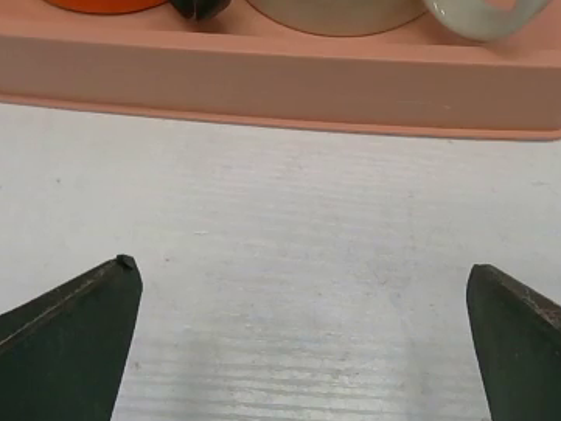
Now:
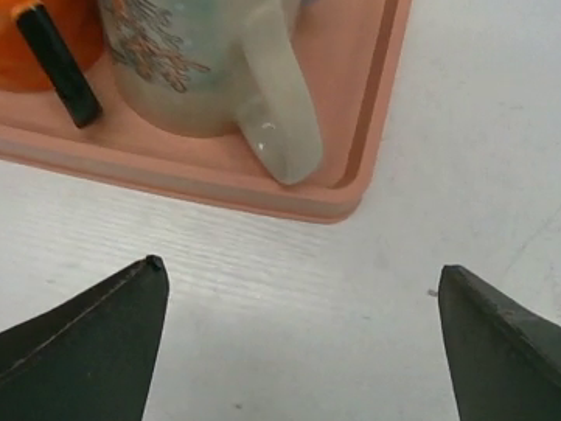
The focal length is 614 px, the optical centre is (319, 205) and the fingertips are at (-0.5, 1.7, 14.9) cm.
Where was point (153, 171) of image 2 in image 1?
[303, 70]
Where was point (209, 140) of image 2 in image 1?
[370, 38]
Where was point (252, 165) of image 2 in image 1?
[439, 44]
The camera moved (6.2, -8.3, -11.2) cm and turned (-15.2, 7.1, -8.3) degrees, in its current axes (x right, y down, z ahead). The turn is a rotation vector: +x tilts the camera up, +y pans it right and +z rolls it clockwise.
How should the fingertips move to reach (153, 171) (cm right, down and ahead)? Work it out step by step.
Same point in image 1: (303, 70)
Lens distortion: small
With the camera's turn undone = (303, 70) rotated by (15.2, -7.1, 8.3) degrees = (255, -125)
Shift in y = -125 - 171 = -296 px
Pixels from centre = -125 - 205 = -330 px
Depth = (focal length * move down - pixels from centre * move ahead) / shift = (614 * (-8.3) - (-330) * (-11.2)) / (-296) = (-5096.2 - 3696) / (-296) = -8792.2 / (-296) = 29.7 cm
Right of the camera = (x - centre x) * depth / focal length = (153 - 319) * 29.7 / 614 = -8.0 cm
Down from the camera = (y - centre y) * depth / focal length = (171 - 205) * 29.7 / 614 = -1.6 cm
From the fingertips = (right, down, depth) - fingertips = (-8.0, -1.6, 29.7) - (-0.5, 1.7, 14.9) = (-7.5, -3.3, 14.8) cm
If I closed now, would that point be between the fingertips? no
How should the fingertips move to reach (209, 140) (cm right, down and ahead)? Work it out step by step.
Same point in image 1: (370, 38)
Lens distortion: small
With the camera's turn undone = (370, 38) rotated by (15.2, -7.1, 8.3) degrees = (334, -149)
Shift in y = -149 - 140 = -289 px
Pixels from centre = -149 - 205 = -354 px
Depth = (focal length * move down - pixels from centre * move ahead) / shift = (614 * (-8.3) - (-354) * (-11.2)) / (-289) = (-5096.2 - 3964.8) / (-289) = -9061 / (-289) = 31.4 cm
Right of the camera = (x - centre x) * depth / focal length = (209 - 319) * 31.4 / 614 = -5.6 cm
Down from the camera = (y - centre y) * depth / focal length = (140 - 205) * 31.4 / 614 = -3.3 cm
From the fingertips = (right, down, depth) - fingertips = (-5.6, -3.3, 31.4) - (-0.5, 1.7, 14.9) = (-5.1, -5.0, 16.5) cm
If I closed now, would that point be between the fingertips? no
